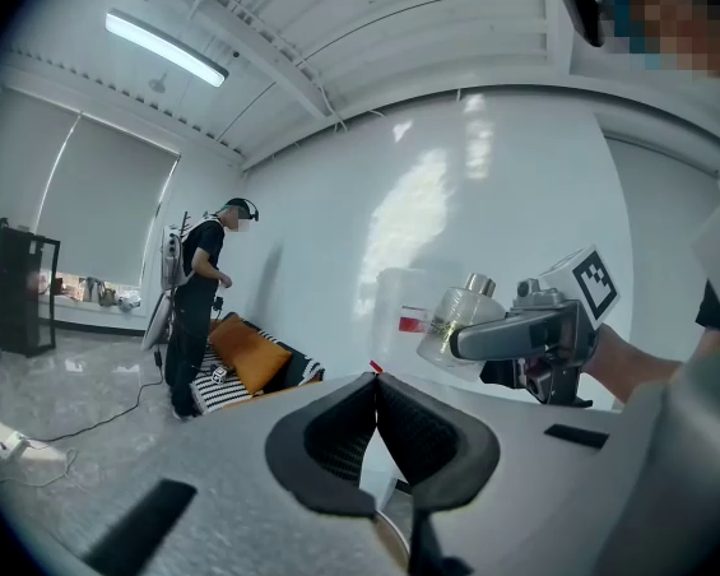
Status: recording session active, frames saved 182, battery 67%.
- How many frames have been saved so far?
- 182 frames have been saved.
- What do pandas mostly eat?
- Pandas mostly eat bamboo.
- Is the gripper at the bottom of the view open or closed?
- Closed, with the tips touching
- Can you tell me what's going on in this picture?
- In a white-walled room, a person in dark clothes wearing a backpack stands by a seat with an orange cushion, while on the right someone's arm is next to a handheld gripper holding a clear bottle.
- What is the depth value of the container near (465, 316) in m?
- 0.152 m
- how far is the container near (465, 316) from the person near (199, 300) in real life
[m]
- 1.528 m
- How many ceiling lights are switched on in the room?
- One
